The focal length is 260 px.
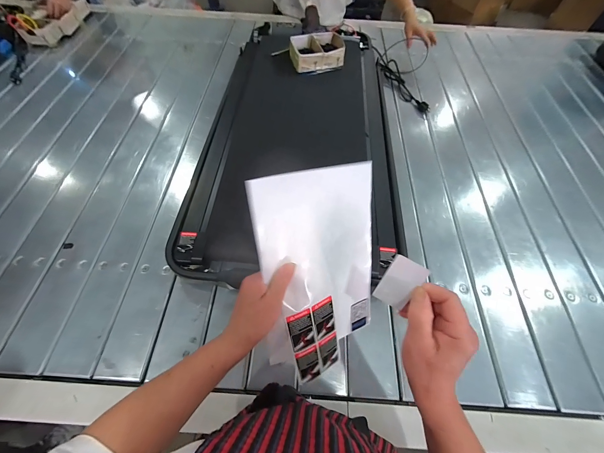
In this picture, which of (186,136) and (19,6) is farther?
(19,6)

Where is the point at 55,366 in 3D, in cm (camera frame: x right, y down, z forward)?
(-49.8, 28.2, 53.0)

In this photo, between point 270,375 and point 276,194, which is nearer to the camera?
point 276,194

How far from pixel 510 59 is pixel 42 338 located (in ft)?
6.82

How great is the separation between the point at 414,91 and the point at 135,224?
108.0 cm

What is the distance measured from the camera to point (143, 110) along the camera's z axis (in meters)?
0.95

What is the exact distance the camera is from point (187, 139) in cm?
88.5

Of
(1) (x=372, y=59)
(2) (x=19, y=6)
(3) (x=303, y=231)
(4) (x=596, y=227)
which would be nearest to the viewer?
(3) (x=303, y=231)

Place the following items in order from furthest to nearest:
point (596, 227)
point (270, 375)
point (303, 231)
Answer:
point (596, 227) > point (270, 375) > point (303, 231)

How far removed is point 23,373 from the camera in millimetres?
514

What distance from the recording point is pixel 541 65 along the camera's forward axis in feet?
4.15

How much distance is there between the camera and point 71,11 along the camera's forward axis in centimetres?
122.3

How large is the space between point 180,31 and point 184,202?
44.02 inches

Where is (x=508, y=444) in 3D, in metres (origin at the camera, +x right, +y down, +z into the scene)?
(0.378, 0.399, 0.480)

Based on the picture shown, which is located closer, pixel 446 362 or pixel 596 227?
pixel 446 362

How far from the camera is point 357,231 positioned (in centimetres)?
37.4

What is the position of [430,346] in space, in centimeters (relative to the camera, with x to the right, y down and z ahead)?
(11.8, 11.0, 24.1)

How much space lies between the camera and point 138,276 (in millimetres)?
615

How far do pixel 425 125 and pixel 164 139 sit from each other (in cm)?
90.9

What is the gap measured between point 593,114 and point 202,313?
1720mm

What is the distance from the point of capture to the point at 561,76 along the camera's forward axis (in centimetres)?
122.2

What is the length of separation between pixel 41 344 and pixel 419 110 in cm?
126.2

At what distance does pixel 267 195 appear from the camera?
0.29 meters
